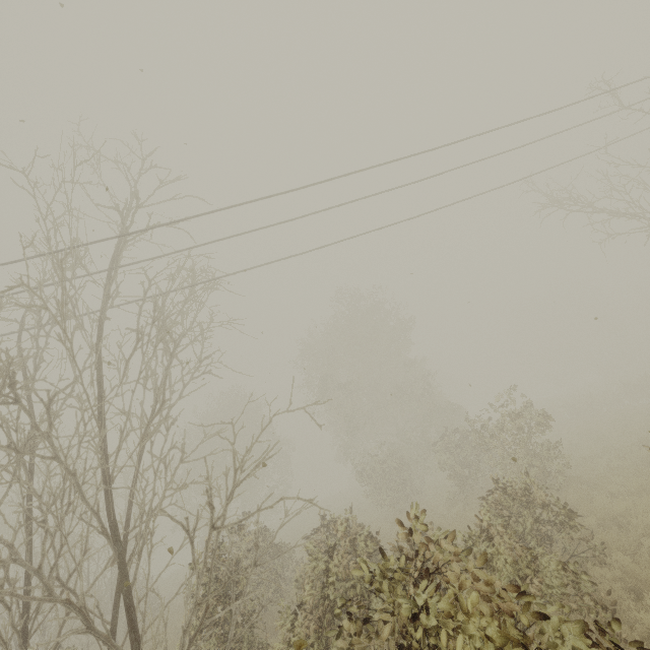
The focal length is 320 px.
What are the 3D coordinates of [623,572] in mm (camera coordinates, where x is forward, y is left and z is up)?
(6422, -5890, -4887)

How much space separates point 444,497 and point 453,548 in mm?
17067

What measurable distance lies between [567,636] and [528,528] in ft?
17.2

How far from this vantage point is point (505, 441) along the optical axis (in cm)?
1360

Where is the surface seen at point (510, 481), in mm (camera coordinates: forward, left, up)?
(8453, -4821, -4081)

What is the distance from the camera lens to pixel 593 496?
442 inches

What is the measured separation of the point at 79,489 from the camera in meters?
5.53

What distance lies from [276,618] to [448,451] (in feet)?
36.8

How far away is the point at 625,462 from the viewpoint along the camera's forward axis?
1240 cm

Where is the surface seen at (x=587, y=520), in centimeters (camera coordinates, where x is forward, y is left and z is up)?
(891, -719, -536)

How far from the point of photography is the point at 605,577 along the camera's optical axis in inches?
268

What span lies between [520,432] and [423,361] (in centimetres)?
2043

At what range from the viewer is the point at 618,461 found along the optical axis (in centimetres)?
1265

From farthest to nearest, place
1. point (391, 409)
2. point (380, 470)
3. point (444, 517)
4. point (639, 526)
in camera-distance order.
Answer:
point (391, 409), point (380, 470), point (444, 517), point (639, 526)

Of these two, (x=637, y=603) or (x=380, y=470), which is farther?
(x=380, y=470)

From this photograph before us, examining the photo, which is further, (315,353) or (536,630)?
(315,353)

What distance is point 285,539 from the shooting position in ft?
81.2

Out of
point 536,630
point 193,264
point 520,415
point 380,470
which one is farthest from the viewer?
point 380,470

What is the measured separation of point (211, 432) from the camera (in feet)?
108

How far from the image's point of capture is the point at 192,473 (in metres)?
32.4

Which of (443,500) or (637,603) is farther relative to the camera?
(443,500)

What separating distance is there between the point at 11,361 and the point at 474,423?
15453mm
